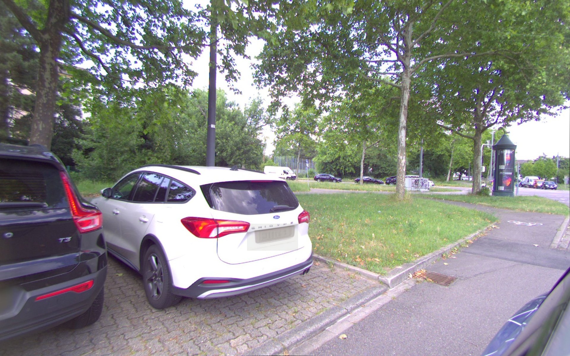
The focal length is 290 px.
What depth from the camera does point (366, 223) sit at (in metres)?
7.63

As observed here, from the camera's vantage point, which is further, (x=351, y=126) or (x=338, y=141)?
(x=338, y=141)

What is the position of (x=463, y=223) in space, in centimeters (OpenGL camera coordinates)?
(498, -129, -807)

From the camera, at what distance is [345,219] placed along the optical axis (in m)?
8.17

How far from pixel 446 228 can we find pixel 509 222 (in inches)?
149

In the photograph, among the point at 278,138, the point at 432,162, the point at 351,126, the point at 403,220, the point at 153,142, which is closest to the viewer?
the point at 403,220

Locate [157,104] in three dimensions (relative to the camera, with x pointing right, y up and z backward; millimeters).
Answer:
(-5020, 2752, -11996)

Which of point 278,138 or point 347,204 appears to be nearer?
point 347,204

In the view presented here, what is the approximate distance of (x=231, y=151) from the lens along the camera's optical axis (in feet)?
82.7

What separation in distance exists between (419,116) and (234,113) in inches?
625

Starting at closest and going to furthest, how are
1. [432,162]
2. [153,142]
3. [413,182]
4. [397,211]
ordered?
[397,211] < [153,142] < [413,182] < [432,162]

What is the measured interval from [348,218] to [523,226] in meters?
5.30

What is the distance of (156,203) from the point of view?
11.2 ft

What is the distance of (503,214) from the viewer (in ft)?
36.1

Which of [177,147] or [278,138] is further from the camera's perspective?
[278,138]

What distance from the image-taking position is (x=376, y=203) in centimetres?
1218

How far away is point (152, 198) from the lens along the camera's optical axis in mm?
3485

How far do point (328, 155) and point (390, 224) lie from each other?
57.7 metres

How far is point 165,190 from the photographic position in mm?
3449

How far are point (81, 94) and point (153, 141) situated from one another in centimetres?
1063

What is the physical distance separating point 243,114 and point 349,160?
40.9m

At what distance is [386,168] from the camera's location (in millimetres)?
62054

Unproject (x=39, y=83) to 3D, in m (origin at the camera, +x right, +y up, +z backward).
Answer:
(-5.92, 2.15, -7.21)
